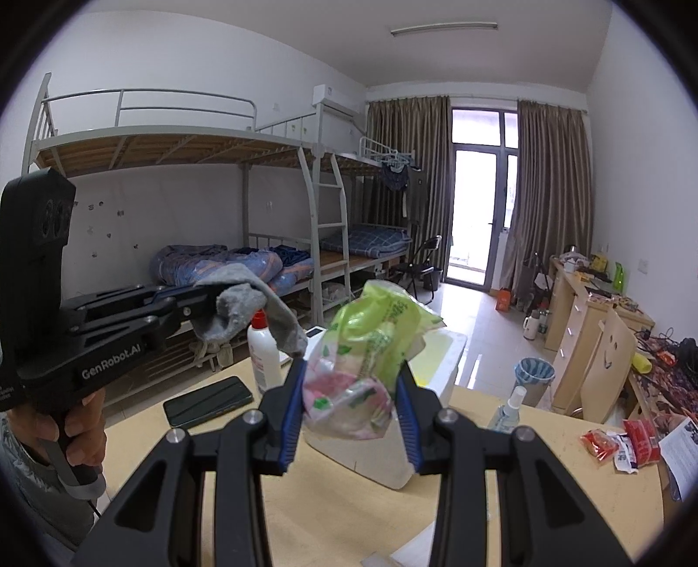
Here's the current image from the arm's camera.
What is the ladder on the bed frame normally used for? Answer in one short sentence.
It is used for climbing up to the top bunk.
Please compute the straight-line distance between the wooden table @ 306,502 and the dark phone @ 207,401. Measure in metres. Format: JSON
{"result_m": 0.25}
How far is pixel 269,92 from where the picture was taken? Measure in metres. Format: JSON
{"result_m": 2.20}
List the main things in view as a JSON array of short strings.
["plastic packet", "gripper", "grey cloth", "phone", "white bottle with red cap", "white container", "clear bottle", "table", "bunk beds", "ladder", "curtains", "glass door", "air conditioner", "trash bin", "chair", "desk", "red snack packets"]
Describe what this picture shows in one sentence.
A gripper holds a green and pink plastic packet over a cluttered wooden table in a dorm-style room with metal bunk beds, while a second hand-held gripper on the left holds a grey cloth.
